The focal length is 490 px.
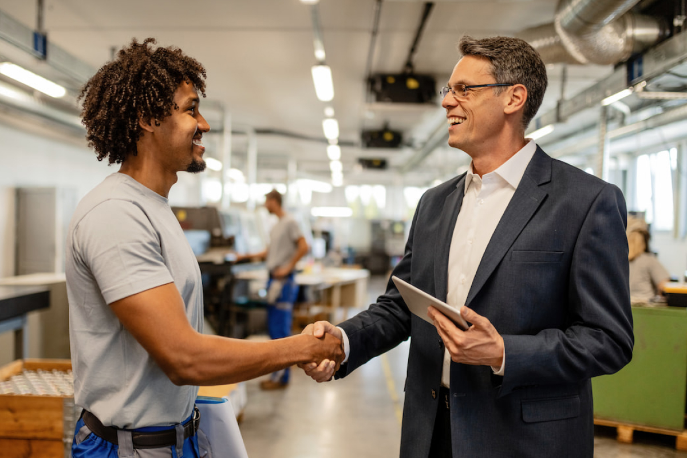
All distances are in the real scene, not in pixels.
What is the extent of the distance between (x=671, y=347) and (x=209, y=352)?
13.6 feet

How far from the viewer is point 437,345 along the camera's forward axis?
1481 millimetres

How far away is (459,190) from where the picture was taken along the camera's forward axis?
166 cm

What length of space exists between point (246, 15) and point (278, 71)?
2.28 meters

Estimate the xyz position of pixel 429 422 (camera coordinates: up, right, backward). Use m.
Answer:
(-0.58, 0.26, -1.46)

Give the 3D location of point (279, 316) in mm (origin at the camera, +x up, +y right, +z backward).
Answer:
(-999, -725, -5535)

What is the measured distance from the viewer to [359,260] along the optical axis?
1991 cm

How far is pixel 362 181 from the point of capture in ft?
71.5

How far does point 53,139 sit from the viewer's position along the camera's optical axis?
35.3 ft

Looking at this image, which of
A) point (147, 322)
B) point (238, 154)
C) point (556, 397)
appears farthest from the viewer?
point (238, 154)

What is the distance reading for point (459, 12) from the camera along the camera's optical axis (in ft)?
19.2

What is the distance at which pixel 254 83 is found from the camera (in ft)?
29.9

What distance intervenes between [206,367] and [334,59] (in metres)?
7.19

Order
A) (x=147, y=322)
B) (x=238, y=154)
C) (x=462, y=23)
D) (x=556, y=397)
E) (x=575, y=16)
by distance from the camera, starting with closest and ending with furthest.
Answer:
(x=147, y=322) → (x=556, y=397) → (x=575, y=16) → (x=462, y=23) → (x=238, y=154)

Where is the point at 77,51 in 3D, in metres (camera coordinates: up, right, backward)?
(2.81, -4.22, -7.73)

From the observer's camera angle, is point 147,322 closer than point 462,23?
Yes

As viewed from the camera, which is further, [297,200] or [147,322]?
[297,200]

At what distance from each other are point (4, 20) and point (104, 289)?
473 cm

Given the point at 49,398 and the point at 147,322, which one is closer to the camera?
the point at 147,322

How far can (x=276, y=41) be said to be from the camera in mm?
6977

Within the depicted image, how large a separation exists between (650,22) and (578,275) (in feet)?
14.9

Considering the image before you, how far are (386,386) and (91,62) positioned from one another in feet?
23.5

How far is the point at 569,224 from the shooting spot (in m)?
1.30
